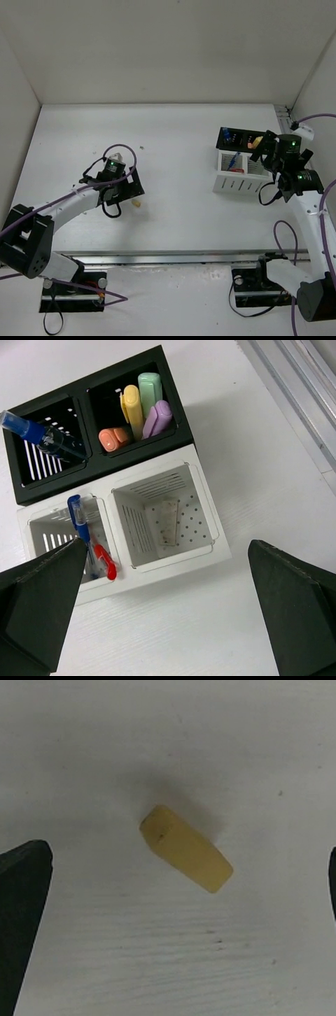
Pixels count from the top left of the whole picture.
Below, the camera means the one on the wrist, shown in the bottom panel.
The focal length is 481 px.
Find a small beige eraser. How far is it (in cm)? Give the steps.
Location: (185, 848)
Edges: (145, 817), (226, 882)
Size in pixels = √((226 − 145)² + (882 − 817)²) = 104 px
True size ≈ 3.8 cm
Distance = focal length × true size ÷ size in pixels = 481 × 3.8 ÷ 104 = 17.6 cm
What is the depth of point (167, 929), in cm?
20.1
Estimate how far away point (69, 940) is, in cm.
18.6
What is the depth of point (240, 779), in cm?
18.8
